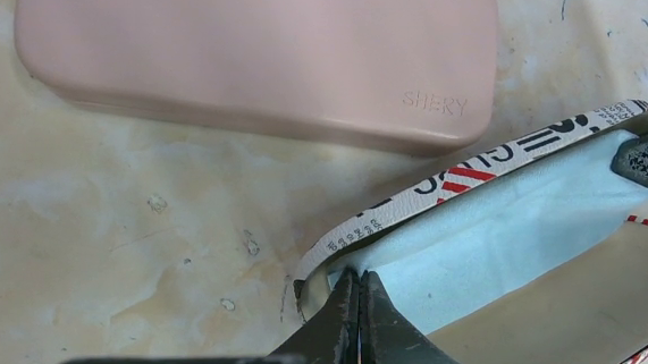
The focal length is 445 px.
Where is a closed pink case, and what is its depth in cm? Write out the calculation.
Position in the image: (252, 45)
Endpoints: (18, 5), (494, 65)
Size in pixels = √((494 − 18)² + (65 − 5)²) = 480 px
Actual size ≈ 16.0 cm
Depth = focal length × actual size ÷ size in pixels = 445 × 16.0 ÷ 480 = 14.8 cm
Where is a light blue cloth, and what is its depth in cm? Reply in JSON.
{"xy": [500, 239], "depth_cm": 17.8}
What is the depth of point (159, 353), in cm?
16.8
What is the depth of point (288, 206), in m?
0.180
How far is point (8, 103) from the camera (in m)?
0.157
